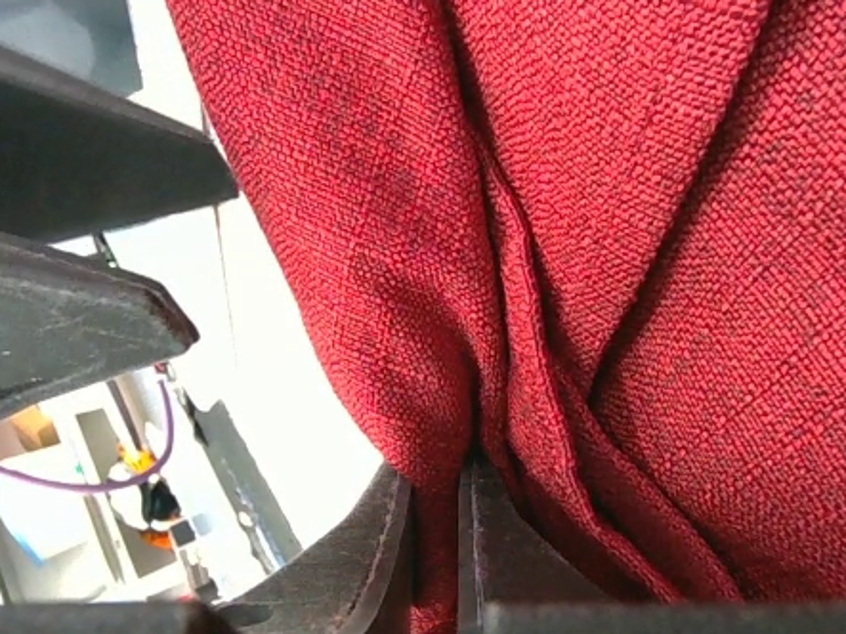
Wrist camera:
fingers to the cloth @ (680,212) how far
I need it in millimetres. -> About 78mm
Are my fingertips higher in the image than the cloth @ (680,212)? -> No
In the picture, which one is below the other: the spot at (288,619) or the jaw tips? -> The spot at (288,619)
